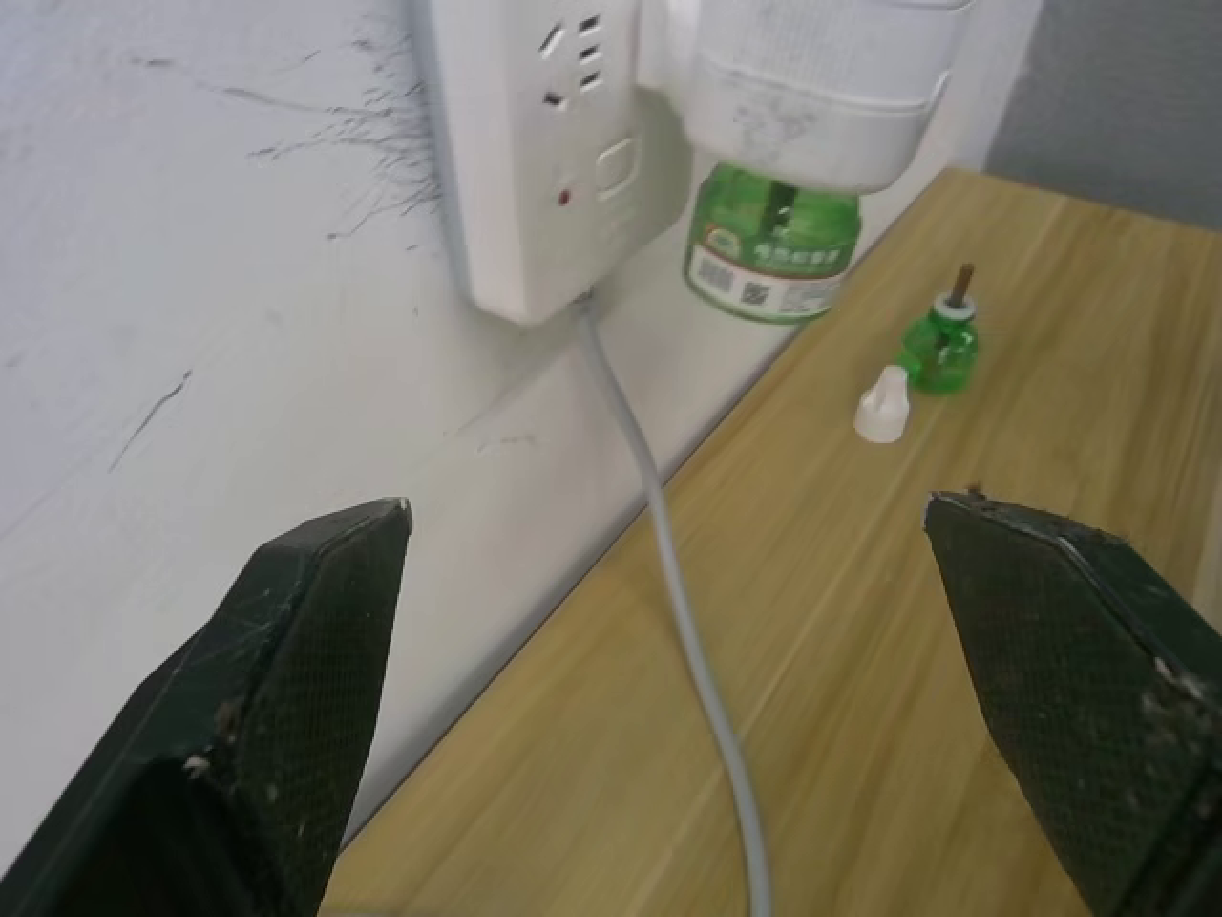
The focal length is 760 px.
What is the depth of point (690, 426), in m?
0.398
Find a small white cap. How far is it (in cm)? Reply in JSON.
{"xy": [881, 421], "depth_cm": 40.5}
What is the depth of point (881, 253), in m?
0.548
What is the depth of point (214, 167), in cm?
15.1
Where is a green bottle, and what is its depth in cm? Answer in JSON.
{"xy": [770, 243], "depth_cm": 19.3}
